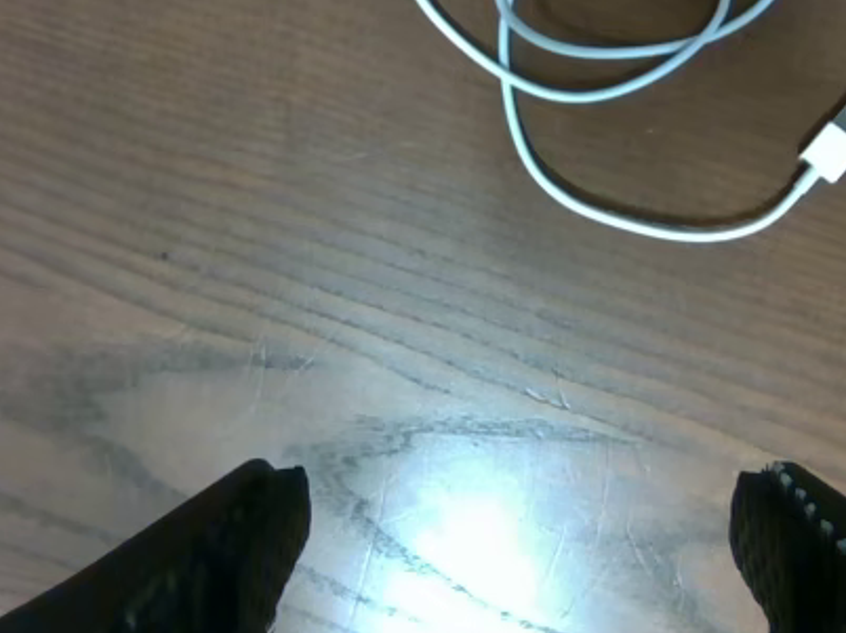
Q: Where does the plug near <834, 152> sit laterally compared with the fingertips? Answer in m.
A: right 0.096 meters
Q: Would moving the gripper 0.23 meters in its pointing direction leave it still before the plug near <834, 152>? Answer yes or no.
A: no
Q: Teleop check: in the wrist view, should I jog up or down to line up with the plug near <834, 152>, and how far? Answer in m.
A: up 0.011 meters
